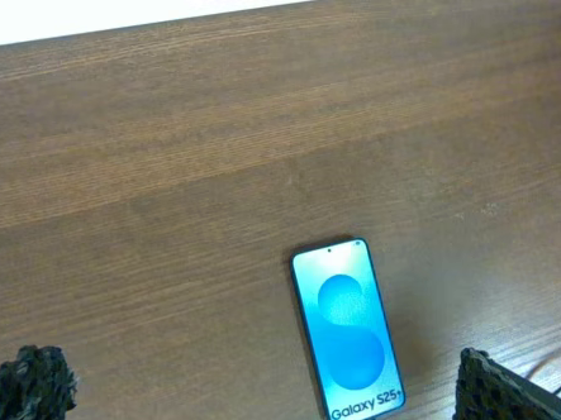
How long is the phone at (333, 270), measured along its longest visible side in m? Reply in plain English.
Probably 0.157 metres.
